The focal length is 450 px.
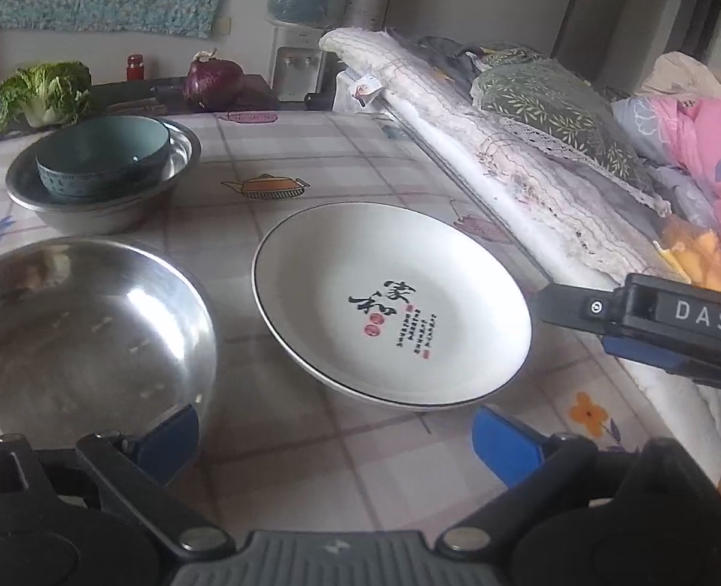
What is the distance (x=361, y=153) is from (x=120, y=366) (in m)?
0.361

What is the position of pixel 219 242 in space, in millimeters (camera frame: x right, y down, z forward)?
(-108, -39, 331)

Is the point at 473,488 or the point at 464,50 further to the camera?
the point at 464,50

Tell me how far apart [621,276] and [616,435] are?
5.74 inches

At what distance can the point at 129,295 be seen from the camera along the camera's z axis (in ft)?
0.819

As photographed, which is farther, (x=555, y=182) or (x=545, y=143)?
(x=545, y=143)

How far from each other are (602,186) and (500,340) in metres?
0.340

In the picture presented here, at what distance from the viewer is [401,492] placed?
0.708 feet

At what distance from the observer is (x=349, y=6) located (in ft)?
5.849

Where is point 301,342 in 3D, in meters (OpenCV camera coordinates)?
(-0.033, 0.028, 0.250)

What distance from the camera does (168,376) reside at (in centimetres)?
22.7

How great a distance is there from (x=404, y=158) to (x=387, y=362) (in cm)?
32.1

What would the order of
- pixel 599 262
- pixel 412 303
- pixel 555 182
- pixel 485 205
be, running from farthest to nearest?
pixel 485 205 > pixel 555 182 > pixel 599 262 > pixel 412 303

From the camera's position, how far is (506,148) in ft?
1.566

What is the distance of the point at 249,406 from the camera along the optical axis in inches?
9.24

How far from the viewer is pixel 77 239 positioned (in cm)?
24.2

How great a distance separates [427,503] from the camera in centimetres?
21.3

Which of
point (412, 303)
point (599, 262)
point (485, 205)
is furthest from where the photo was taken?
point (485, 205)

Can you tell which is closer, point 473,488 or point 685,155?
point 473,488

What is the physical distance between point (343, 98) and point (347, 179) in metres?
0.502

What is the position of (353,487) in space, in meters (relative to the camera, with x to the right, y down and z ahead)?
(-0.003, 0.099, 0.213)

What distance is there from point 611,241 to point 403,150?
0.897 ft

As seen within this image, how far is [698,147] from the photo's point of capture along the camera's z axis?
55.5cm
